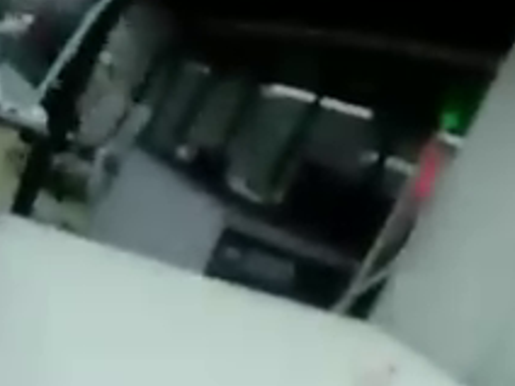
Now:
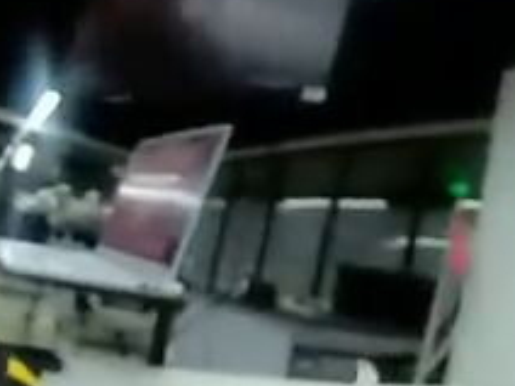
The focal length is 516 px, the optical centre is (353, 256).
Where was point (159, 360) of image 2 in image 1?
[33, 206]
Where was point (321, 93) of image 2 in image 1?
out of view
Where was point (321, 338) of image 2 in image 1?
[254, 227]
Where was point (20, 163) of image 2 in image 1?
out of view
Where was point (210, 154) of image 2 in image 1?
out of view
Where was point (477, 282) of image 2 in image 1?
[435, 221]
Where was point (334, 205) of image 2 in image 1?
[318, 101]
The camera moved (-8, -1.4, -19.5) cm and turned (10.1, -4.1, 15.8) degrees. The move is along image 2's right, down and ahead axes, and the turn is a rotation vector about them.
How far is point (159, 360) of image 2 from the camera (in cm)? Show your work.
Match in image 1: (33, 206)
Lens distortion: too large to triangulate
Estimated depth ≈ 87.3 cm
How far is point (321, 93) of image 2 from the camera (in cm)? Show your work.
Match in image 1: out of view, so can't triangulate
Estimated depth ≈ 68.8 cm
